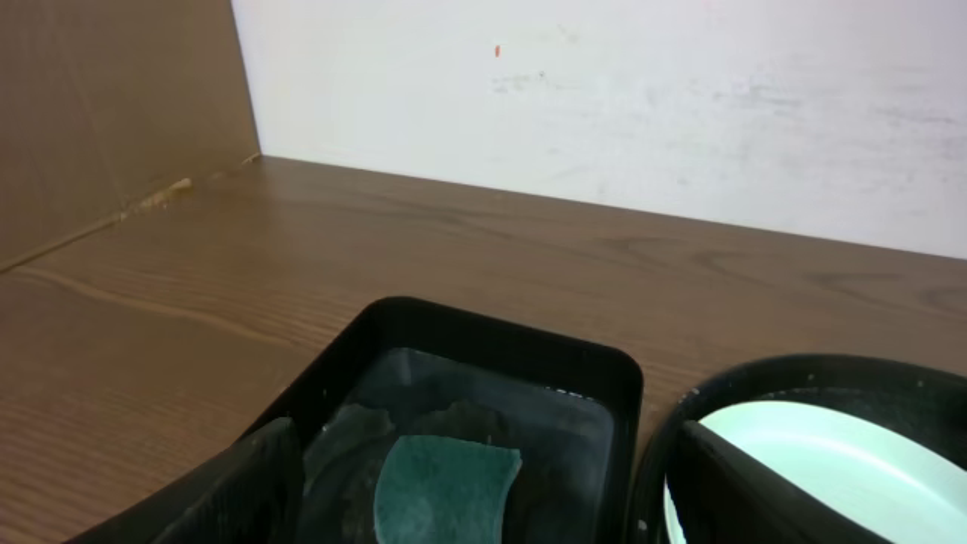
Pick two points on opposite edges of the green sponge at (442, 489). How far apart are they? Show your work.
Actual size: about 6.5 cm
Opposite edges: (375, 489), (509, 489)
Size in pixels = 509 - 375 = 134 px
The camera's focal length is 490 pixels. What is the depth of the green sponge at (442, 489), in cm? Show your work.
Distance = focal length * actual size / size in pixels = 490 * 6.5 / 134 = 23.8 cm
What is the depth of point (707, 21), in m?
0.476
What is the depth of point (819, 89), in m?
0.478
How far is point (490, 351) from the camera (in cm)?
34.1
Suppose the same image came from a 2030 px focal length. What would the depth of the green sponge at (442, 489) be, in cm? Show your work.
Distance = focal length * actual size / size in pixels = 2030 * 6.5 / 134 = 98.5 cm
